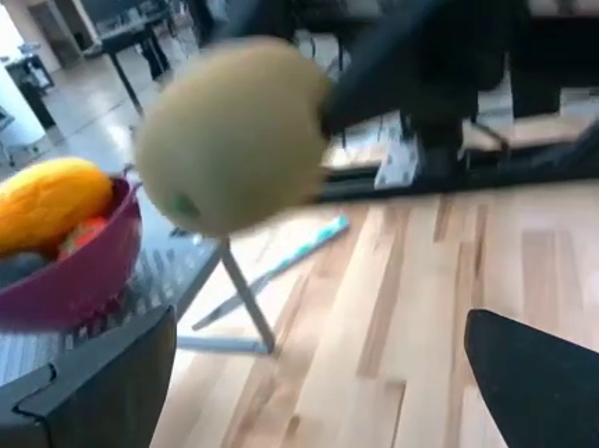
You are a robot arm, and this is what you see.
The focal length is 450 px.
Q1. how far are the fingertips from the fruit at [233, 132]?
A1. 52 millimeters

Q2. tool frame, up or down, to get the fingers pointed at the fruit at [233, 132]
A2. up

